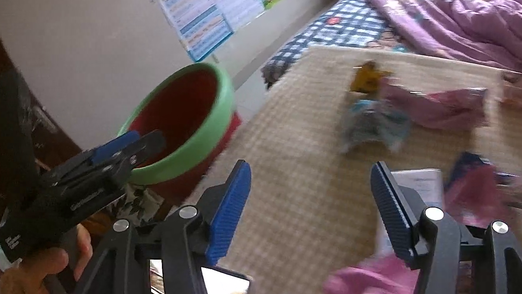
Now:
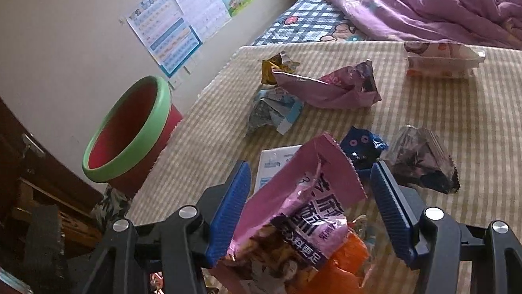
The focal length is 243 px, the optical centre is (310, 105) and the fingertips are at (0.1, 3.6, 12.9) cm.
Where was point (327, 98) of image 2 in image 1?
[434, 117]
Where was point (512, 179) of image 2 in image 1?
out of view
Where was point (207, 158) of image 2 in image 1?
[291, 170]
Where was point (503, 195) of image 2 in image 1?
out of view
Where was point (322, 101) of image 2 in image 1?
[428, 120]
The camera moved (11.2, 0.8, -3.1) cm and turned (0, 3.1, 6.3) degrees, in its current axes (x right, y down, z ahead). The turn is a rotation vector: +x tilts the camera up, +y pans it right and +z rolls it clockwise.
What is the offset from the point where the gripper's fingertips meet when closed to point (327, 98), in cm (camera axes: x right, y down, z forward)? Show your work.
Same point in image 1: (434, 117)
Lens distortion: too large to triangulate
Estimated depth ≈ 29.3 cm
Right of the camera = (x - centre x) · depth / focal length = (327 - 310) · 29.3 / 243 = 2.0 cm
Down from the camera = (y - centre y) · depth / focal length = (98 - 105) · 29.3 / 243 = -0.8 cm
From the fingertips = (right, down, depth) - fingertips = (2.0, -0.8, 29.3) - (0.1, 3.6, 12.9) = (1.9, -4.4, 16.4) cm
Between the fingers? no
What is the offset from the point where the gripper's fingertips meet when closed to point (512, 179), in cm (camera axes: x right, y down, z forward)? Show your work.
Same point in image 1: out of view, so can't triangulate
Estimated depth ≈ 16.7 cm
Right of the camera ≈ 19.7 cm
Down from the camera ≈ 7.2 cm
From the fingertips = (right, down, depth) - fingertips = (19.7, 7.2, 16.7) - (0.1, 3.6, 12.9) = (19.6, 3.6, 3.8) cm
Between the fingers? no
